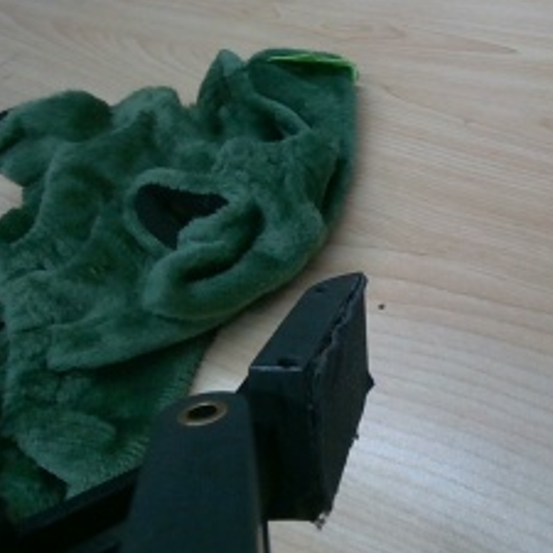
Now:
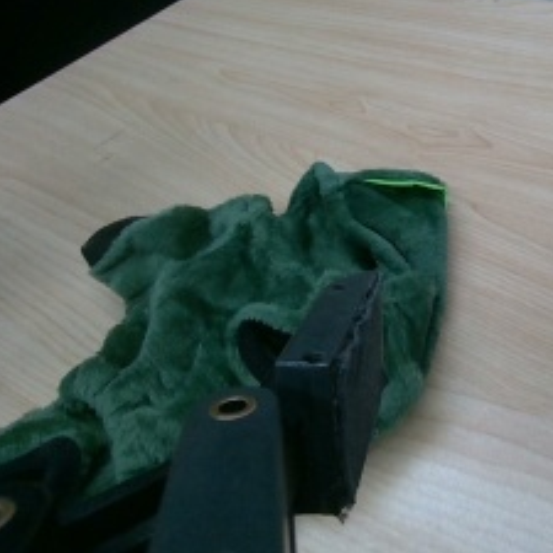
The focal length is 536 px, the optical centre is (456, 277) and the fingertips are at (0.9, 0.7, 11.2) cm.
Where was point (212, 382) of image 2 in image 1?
[110, 245]
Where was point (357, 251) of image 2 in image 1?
[267, 130]
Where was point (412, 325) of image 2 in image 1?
[313, 174]
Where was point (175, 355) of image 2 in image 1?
[71, 225]
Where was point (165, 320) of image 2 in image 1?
[59, 192]
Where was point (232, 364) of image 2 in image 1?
[129, 226]
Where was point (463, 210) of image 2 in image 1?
[375, 92]
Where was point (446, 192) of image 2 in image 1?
[354, 72]
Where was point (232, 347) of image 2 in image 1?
[129, 211]
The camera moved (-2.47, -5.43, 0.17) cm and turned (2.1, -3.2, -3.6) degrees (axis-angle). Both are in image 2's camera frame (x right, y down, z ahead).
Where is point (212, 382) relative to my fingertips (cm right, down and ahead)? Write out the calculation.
Same point in image 1: (110, 245)
Lens distortion: small
Without the rotation = (110, 245) rotated by (-2.1, 3.2, 3.6) degrees = (154, 245)
Disparity in y = 245 - 382 = -137 px
Pixels from centre = 245 - 277 = -32 px
Depth = (focal length × move down - pixels from centre × move ahead) / disparity = (536 × (-5.43) - (-32) × 0.17) / (-137) = (-2910.48 - (-5.44)) / (-137) = -2905.04 / (-137) = 21.2 cm
Right of the camera = (x - centre x) × depth / focal length = (212 - 456) × 21.2 / 536 = -9.7 cm
Down from the camera = (y - centre y) × depth / focal length = (382 - 277) × 21.2 / 536 = 4.2 cm
From the fingertips = (right, down, depth) - fingertips = (-9.7, 4.2, 21.2) - (0.9, 0.7, 11.2) = (-10.6, 3.5, 10.0) cm
Between the fingers? no
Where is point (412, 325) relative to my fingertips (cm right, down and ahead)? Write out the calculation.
Same point in image 1: (313, 174)
Lens distortion: small
Without the rotation = (313, 174) rotated by (-2.1, 3.2, 3.6) degrees = (351, 188)
Disparity in y = 188 - 325 = -137 px
Pixels from centre = 188 - 277 = -89 px
Depth = (focal length × move down - pixels from centre × move ahead) / disparity = (536 × (-5.43) - (-89) × 0.17) / (-137) = (-2910.48 - (-15.13)) / (-137) = -2895.35 / (-137) = 21.1 cm
Right of the camera = (x - centre x) × depth / focal length = (412 - 456) × 21.1 / 536 = -1.7 cm
Down from the camera = (y - centre y) × depth / focal length = (325 - 277) × 21.1 / 536 = 1.9 cm
From the fingertips = (right, down, depth) - fingertips = (-1.7, 1.9, 21.1) - (0.9, 0.7, 11.2) = (-2.6, 1.2, 9.9) cm
Between the fingers? no
